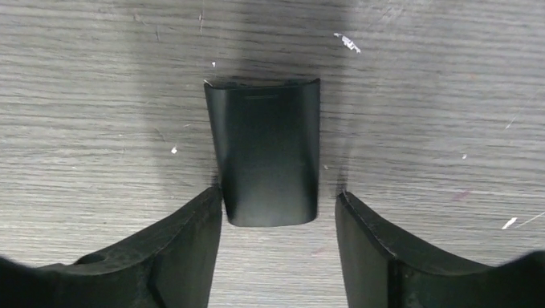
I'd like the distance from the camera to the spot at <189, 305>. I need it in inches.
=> Its depth is about 4 inches.
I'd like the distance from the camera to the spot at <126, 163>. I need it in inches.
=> Its depth is about 6 inches.
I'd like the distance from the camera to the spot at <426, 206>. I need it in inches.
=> Its depth is about 6 inches.
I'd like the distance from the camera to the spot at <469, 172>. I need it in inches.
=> Its depth is about 6 inches.
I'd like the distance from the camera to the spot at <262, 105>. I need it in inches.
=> Its depth is about 5 inches.
